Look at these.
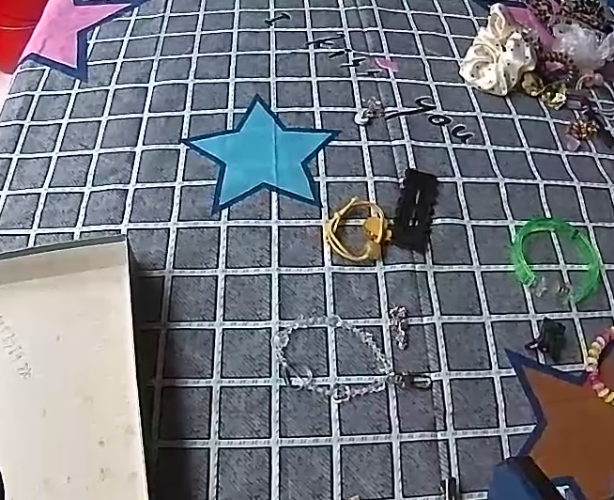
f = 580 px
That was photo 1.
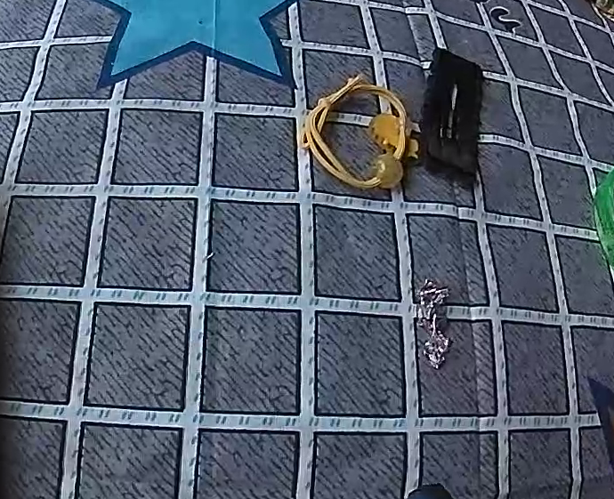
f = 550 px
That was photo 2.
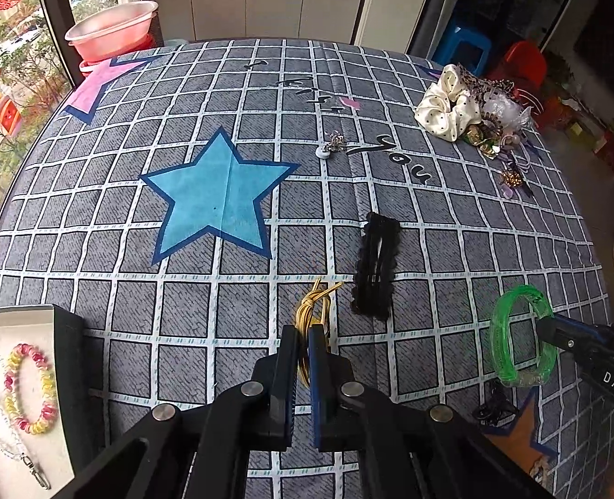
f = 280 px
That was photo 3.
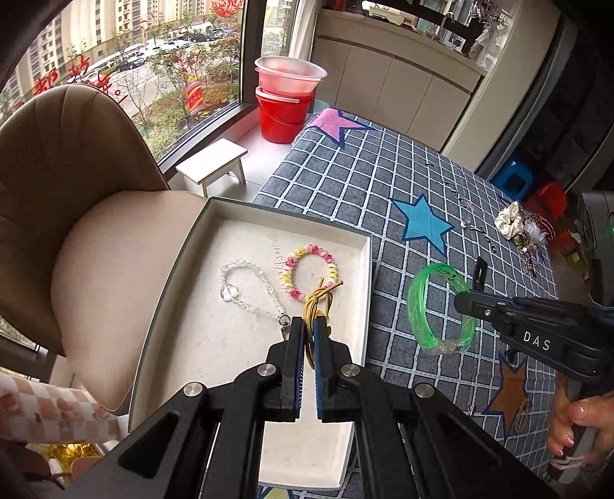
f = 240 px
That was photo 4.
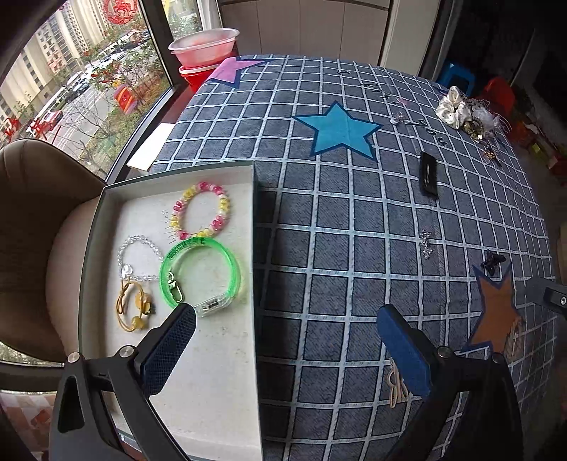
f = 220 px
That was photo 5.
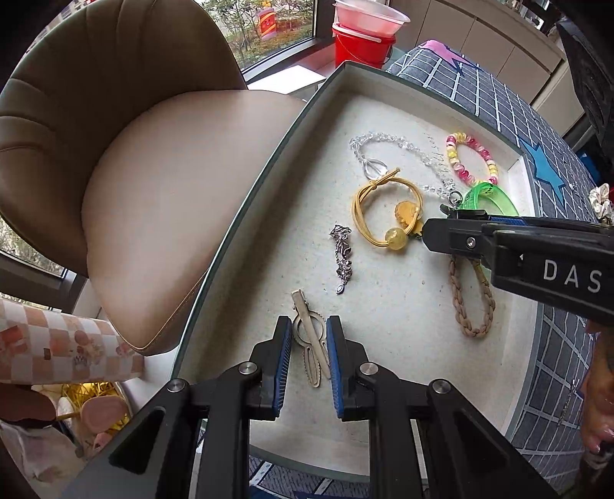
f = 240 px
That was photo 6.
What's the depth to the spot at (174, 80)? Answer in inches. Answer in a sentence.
From the lens, the spot at (174, 80) is about 13.0 in away.

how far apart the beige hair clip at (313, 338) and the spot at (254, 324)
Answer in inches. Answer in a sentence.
The Euclidean distance from the beige hair clip at (313, 338) to the spot at (254, 324) measures 1.4 in.

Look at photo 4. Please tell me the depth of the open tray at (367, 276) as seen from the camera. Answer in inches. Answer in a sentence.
The open tray at (367, 276) lies at roughly 10.4 in from the camera.

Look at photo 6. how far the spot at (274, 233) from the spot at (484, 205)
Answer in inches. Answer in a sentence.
From the spot at (274, 233) to the spot at (484, 205) it is 6.9 in.

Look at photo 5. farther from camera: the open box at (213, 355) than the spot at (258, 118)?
no

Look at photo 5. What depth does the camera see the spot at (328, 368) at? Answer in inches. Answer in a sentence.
The camera is separated from the spot at (328, 368) by 6.9 in.

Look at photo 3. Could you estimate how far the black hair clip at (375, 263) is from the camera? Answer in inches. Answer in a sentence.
The black hair clip at (375, 263) lies at roughly 7.8 in from the camera.

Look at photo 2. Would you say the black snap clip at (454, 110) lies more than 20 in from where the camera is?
no

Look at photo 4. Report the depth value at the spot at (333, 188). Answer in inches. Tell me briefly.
The spot at (333, 188) sits 14.3 in from the camera.

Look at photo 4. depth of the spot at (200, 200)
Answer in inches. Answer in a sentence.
The range from the camera to the spot at (200, 200) is 18.3 in.

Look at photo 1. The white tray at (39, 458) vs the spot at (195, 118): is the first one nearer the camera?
yes

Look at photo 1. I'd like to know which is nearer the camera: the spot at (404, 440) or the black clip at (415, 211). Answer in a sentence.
Looking at the spot at (404, 440) and the black clip at (415, 211), the camera sits closer to the spot at (404, 440).

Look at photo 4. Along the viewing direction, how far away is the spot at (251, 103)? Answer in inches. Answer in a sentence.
The spot at (251, 103) appears at a camera distance of 47.2 in.

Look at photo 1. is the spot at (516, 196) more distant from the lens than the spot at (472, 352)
yes

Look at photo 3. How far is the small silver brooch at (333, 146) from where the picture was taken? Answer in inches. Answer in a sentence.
Along the camera's viewing axis, the small silver brooch at (333, 146) is 9.6 in out.

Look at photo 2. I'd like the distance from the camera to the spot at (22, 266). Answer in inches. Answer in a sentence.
The spot at (22, 266) appears at a camera distance of 7.2 in.

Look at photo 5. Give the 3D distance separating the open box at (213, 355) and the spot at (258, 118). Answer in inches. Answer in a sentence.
The real-world distance between the open box at (213, 355) and the spot at (258, 118) is approximately 12.1 in.

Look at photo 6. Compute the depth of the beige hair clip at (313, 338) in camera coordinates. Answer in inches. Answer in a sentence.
The distance from the camera to the beige hair clip at (313, 338) is 5.0 in.

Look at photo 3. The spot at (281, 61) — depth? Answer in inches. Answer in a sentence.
Seen from the camera, the spot at (281, 61) lies at a depth of 12.2 in.

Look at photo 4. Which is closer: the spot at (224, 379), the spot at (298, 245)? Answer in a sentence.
Between the spot at (224, 379) and the spot at (298, 245), the one closer to the camera is the spot at (224, 379).

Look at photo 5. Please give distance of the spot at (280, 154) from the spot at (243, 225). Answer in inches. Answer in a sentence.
In the real scene, the spot at (280, 154) and the spot at (243, 225) are separated by 4.1 in, point to point.

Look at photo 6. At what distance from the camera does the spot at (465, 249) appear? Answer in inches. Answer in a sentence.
Looking through the camera, the spot at (465, 249) is about 3.8 in away.

